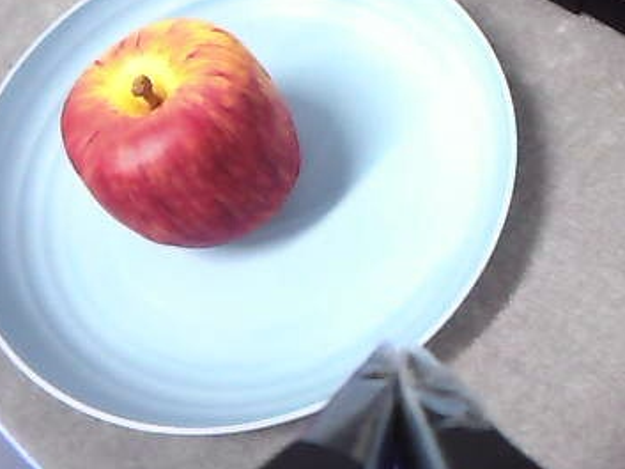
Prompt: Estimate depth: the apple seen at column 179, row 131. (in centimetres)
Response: About 23.8 centimetres.

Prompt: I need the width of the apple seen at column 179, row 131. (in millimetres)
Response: roughly 67 millimetres

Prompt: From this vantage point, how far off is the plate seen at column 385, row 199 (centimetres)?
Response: Around 29.7 centimetres.

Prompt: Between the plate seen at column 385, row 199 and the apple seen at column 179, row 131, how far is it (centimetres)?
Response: They're about 8.6 centimetres apart.

